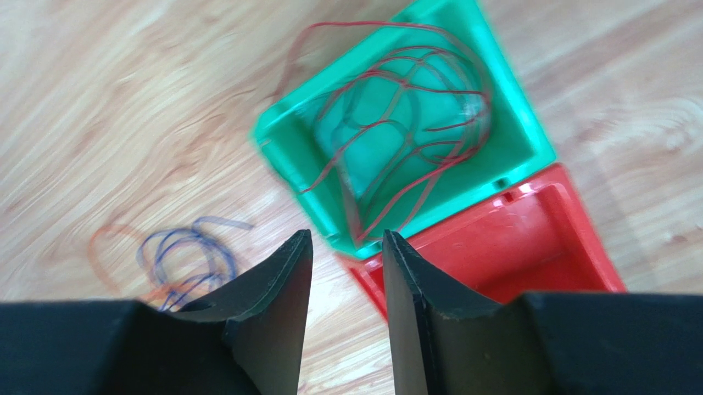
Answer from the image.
### How far off is point (611, 184) from whoever took this picture?
About 27.9 cm

### How far off is point (497, 33) from whoever took this picture?
About 25.6 cm

### How far off is point (442, 106) from whoever took this picture?
About 27.9 cm

### How far off is point (340, 108) from whoever took this picture?
About 29.3 cm

